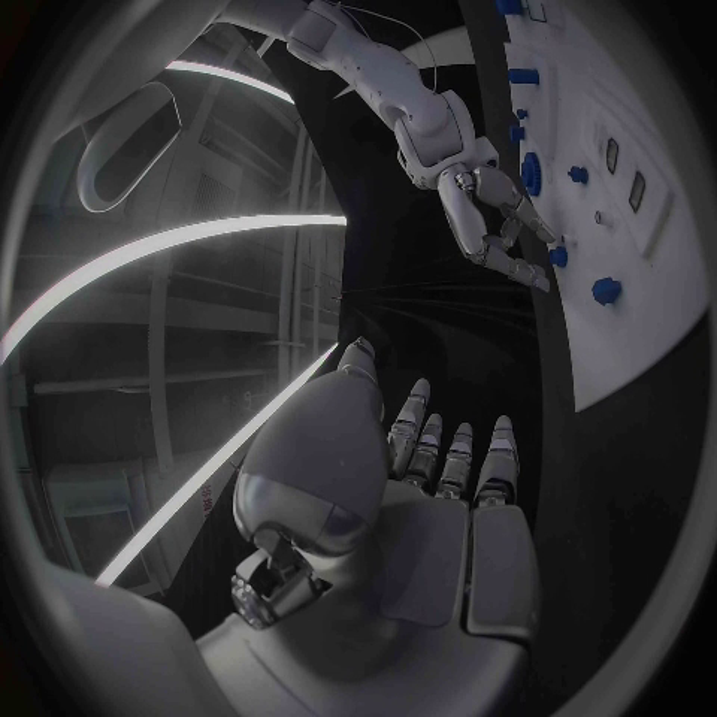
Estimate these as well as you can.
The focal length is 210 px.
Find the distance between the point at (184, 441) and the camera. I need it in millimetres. 1663 mm
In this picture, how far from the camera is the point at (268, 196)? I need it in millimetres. 2130 mm
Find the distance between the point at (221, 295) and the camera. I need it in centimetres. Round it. 186 cm
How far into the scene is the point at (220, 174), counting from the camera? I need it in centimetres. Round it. 162 cm
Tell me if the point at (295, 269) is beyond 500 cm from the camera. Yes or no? no
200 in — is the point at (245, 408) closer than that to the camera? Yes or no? yes
